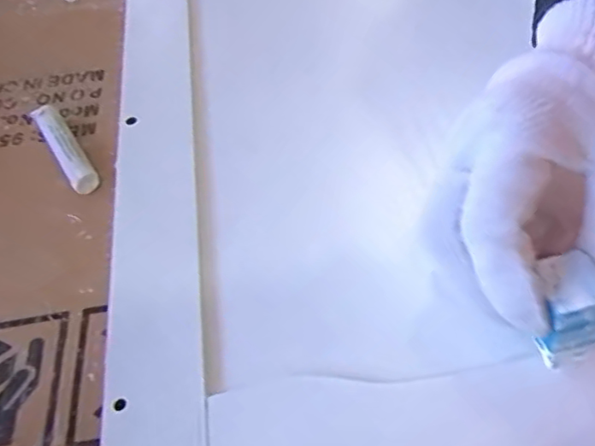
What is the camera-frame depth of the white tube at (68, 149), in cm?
31.9
